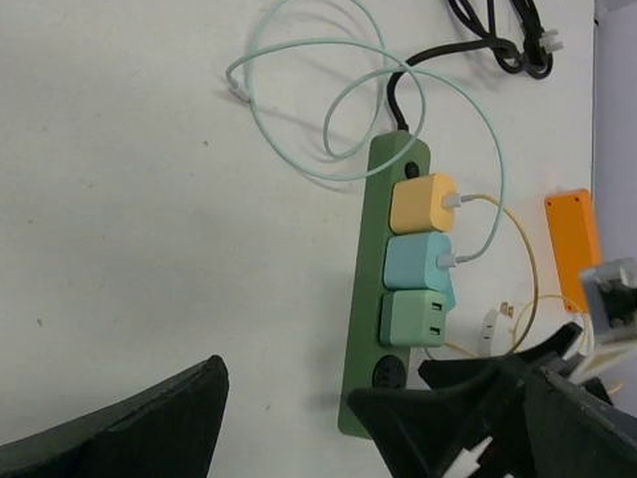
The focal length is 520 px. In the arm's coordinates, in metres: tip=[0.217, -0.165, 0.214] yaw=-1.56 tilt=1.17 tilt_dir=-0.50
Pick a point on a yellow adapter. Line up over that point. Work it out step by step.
Yellow adapter: at (425, 200)
Going straight down, the gripper lands at: (106, 352)
Error right in the picture ≈ 0.188 m
Error up in the picture ≈ 0.112 m
Picture right, in the arm's axes = (cos(yaw), sin(yaw)) = (cos(-1.56), sin(-1.56)) = (0.011, -1.000)
Picture up, in the arm's axes = (-sin(yaw), cos(yaw)) = (1.000, 0.011)
Move = error right × picture right + error up × picture up = 0.188 × (0.011, -1.000) + 0.112 × (1.000, 0.011) = (0.114, -0.187) m
New position = tip + move = (0.217, -0.165) + (0.114, -0.187) = (0.331, -0.352) m
Length of the move = √(0.114² + (-0.187)²) = 0.219 m
Lined up before moving (within 0.02 m)? 0.219 ≥ 0.02, so no
